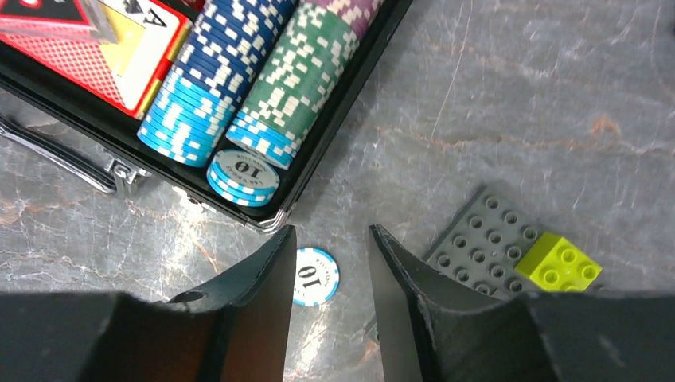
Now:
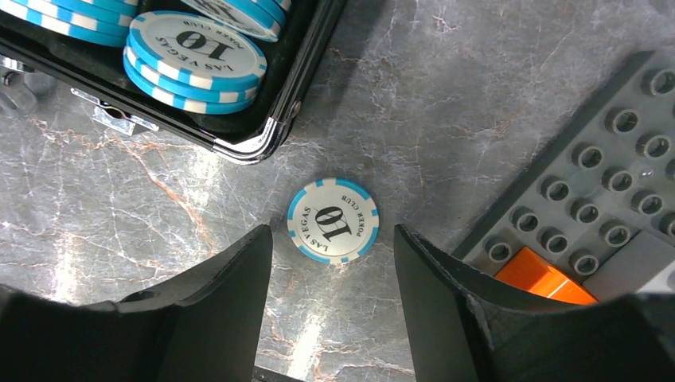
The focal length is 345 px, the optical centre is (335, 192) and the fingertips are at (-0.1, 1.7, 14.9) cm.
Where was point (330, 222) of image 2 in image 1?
[307, 276]
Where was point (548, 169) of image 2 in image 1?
[439, 247]
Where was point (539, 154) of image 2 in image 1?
[436, 239]
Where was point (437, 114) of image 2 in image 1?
[375, 212]
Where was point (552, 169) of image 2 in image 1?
[441, 248]
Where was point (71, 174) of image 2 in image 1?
[139, 235]
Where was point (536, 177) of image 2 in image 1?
[433, 252]
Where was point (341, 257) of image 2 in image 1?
[313, 301]
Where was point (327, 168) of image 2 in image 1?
[308, 241]
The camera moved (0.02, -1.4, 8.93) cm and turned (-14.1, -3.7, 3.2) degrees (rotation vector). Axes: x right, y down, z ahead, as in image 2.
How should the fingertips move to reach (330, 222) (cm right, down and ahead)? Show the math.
Match in image 1: (307, 276)
Lens distortion: small
With the camera's turn undone = (307, 276) rotated by (14.1, 3.7, -3.2) degrees = (332, 190)
Disparity in y = 190 - 222 = -32 px
Pixels from centre = 190 - 192 = -2 px
Depth = (focal length × move down - pixels from centre × move ahead) / disparity = (345 × (-1.4) - (-2) × 8.93) / (-32) = (-483 - (-17.86)) / (-32) = -465.14 / (-32) = 14.5 cm
Right of the camera = (x - centre x) × depth / focal length = (330 - 335) × 14.5 / 345 = -0.2 cm
Down from the camera = (y - centre y) × depth / focal length = (222 - 192) × 14.5 / 345 = 1.3 cm
From the fingertips = (right, down, depth) - fingertips = (-0.2, 1.3, 14.5) - (-0.1, 1.7, 14.9) = (-0.1, -0.4, -0.4) cm
Is that point where the fingertips would close? yes
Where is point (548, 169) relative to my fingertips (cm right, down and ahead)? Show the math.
Match in image 1: (439, 247)
Lens distortion: small
With the camera's turn undone = (439, 247) rotated by (14.1, 3.7, -3.2) degrees = (464, 155)
Disparity in x = 464 - 548 = -84 px
Pixels from centre = 464 - 335 = 129 px
Depth = (focal length × move right - pixels from centre × move ahead) / disparity = (345 × 0.02 - 129 × 8.93) / (-84) = (6.9 - 1151.97) / (-84) = -1145.07 / (-84) = 13.6 cm
Right of the camera = (x - centre x) × depth / focal length = (548 - 335) × 13.6 / 345 = 8.4 cm
Down from the camera = (y - centre y) × depth / focal length = (169 - 192) × 13.6 / 345 = -0.9 cm
From the fingertips = (right, down, depth) - fingertips = (8.4, -0.9, 13.6) - (-0.1, 1.7, 14.9) = (8.5, -2.6, -1.3) cm
Is that point where the fingertips would close? no
